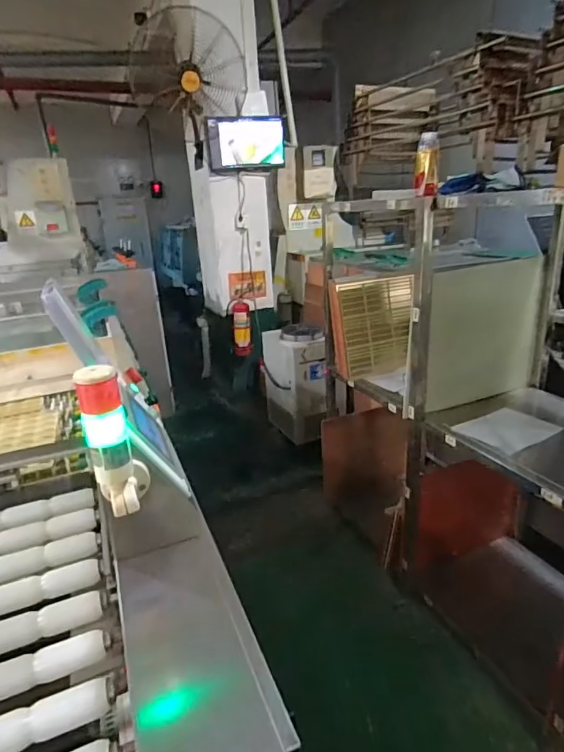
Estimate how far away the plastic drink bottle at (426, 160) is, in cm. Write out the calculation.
Edge pixels: (427, 131), (425, 197)
Actual size ≈ 20.6 cm
Size in the image = √((427 − 425)² + (197 − 131)²) = 66 px
Focal length ≈ 460 px
Distance from the camera = focal length × actual size ÷ size in the image = 460 × 20.6 ÷ 66 = 143.6 cm
